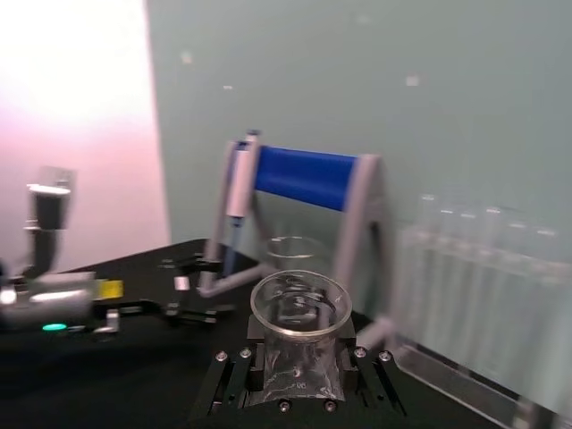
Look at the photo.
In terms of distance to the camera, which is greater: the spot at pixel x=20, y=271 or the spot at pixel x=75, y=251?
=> spot at pixel x=75, y=251
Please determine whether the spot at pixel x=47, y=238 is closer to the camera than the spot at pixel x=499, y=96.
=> Yes
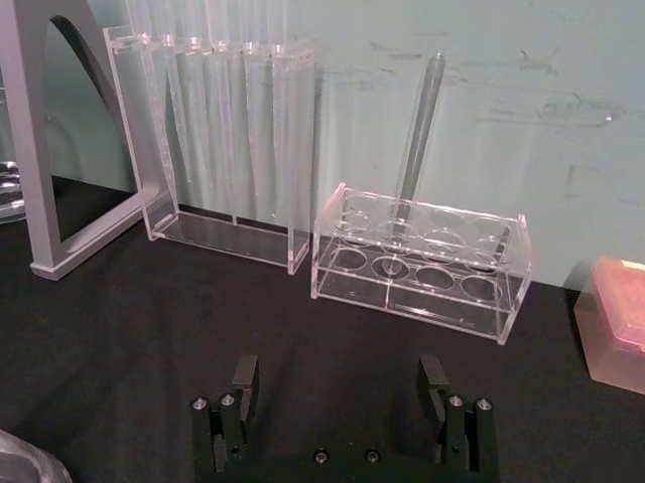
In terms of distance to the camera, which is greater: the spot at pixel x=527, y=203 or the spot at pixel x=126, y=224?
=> spot at pixel x=126, y=224
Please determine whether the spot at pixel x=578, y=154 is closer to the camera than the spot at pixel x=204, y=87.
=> Yes
